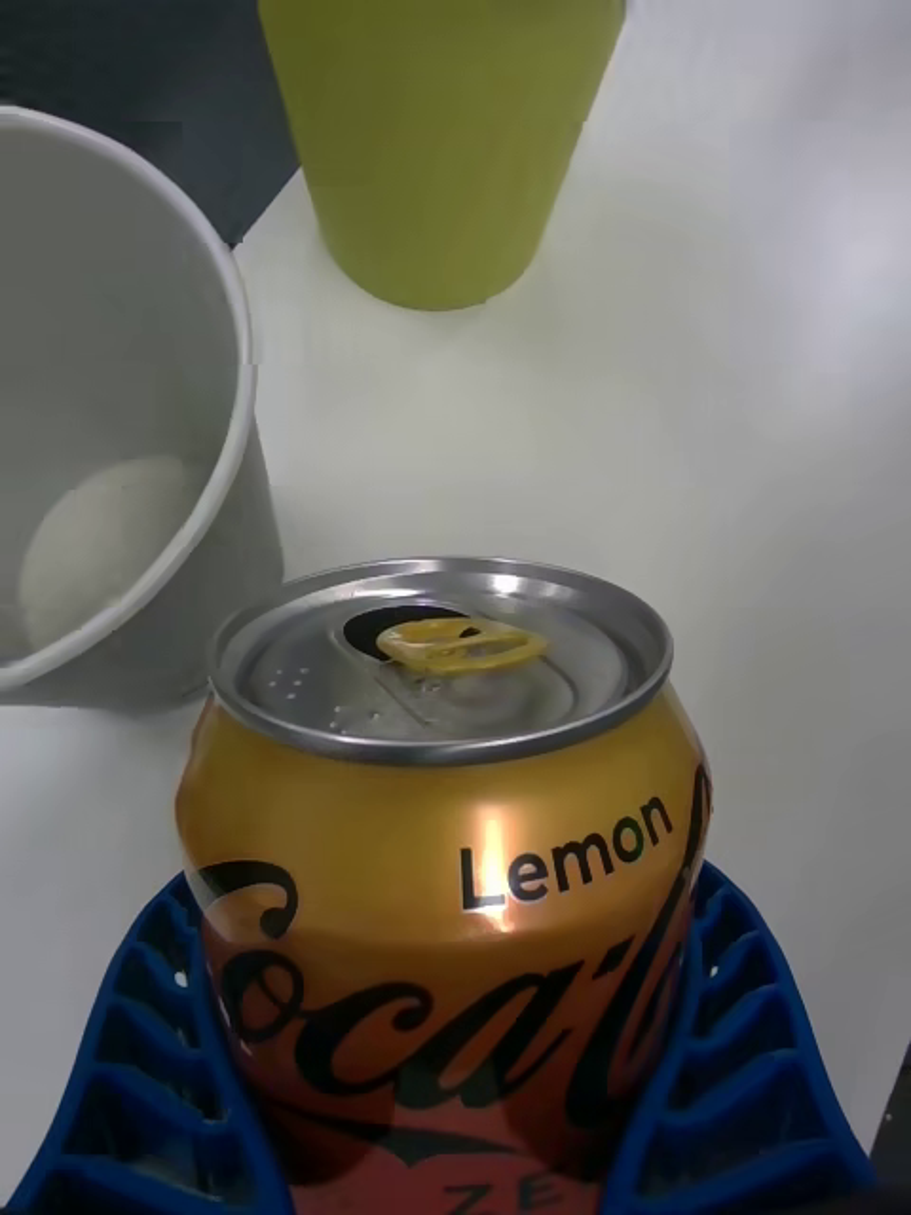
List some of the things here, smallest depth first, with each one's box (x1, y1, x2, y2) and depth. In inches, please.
1. white plastic cup: [0, 106, 283, 710], 13.5 in
2. yellow-green cup: [260, 0, 626, 309], 14.0 in

